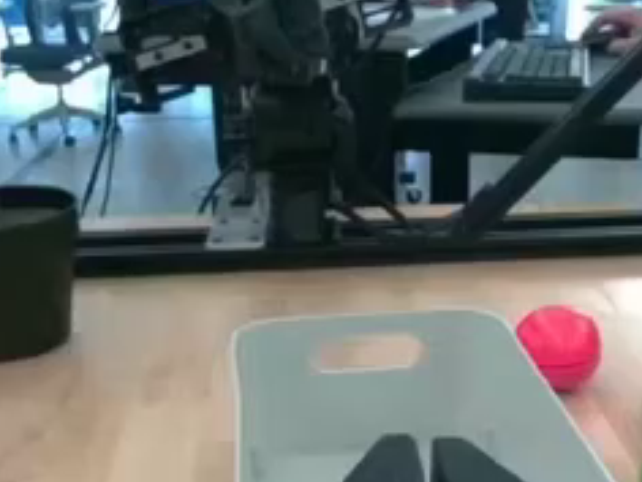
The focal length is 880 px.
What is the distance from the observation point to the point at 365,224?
793 mm

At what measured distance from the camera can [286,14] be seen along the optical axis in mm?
564

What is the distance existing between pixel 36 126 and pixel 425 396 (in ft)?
14.738

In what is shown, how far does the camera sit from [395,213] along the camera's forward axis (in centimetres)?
80.5

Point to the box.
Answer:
(409, 420)

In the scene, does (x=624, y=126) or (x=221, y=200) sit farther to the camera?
(x=624, y=126)

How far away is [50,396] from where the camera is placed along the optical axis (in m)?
0.549

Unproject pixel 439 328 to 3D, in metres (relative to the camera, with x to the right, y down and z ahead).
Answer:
(0.060, 0.045, 0.445)

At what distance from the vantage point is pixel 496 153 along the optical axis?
107.9 centimetres

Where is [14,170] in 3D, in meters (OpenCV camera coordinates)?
(-1.400, -0.315, 4.130)

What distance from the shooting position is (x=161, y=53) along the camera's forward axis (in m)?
0.586

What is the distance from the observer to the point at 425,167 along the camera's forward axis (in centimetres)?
118.1

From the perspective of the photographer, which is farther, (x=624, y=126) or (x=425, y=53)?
(x=425, y=53)

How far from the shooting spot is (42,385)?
0.566 meters

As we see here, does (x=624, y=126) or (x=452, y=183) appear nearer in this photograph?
(x=624, y=126)

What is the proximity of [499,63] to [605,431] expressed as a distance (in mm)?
776

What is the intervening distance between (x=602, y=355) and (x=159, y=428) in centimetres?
28.8

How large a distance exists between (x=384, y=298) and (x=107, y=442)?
262 millimetres
